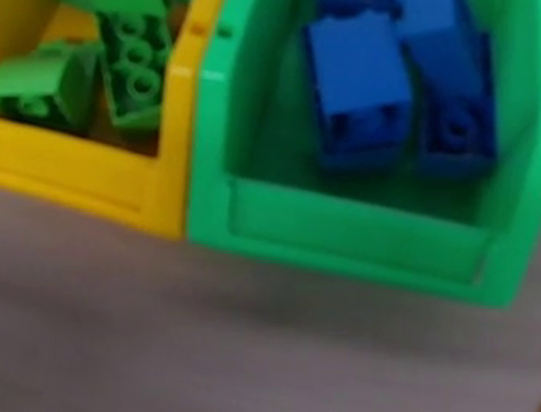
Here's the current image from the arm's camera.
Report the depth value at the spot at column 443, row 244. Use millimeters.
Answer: 228 mm
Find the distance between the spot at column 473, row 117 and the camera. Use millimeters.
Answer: 266 mm
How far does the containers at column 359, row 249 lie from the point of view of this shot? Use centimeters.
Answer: 23.5 cm
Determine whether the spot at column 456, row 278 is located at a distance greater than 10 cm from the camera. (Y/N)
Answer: Y
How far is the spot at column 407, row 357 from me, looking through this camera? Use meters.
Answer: 0.255 m
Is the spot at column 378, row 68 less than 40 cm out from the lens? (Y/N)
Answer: Y
